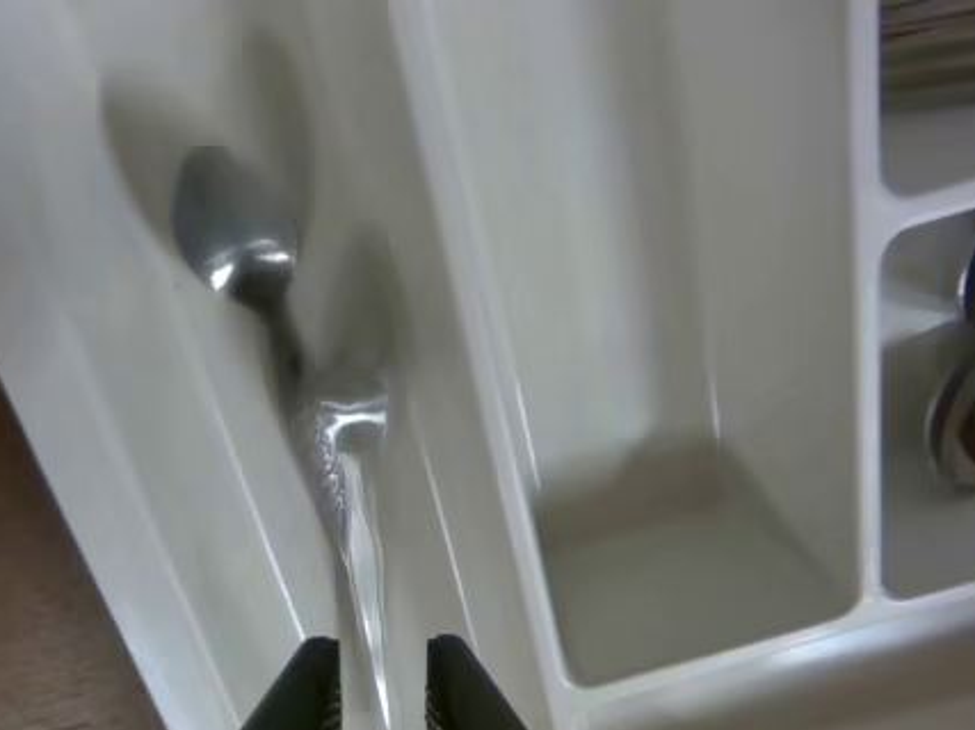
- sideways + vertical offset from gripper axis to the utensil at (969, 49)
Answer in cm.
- right by 13.9 cm, up by 7.3 cm
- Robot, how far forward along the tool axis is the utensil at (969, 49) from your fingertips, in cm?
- 12.6 cm
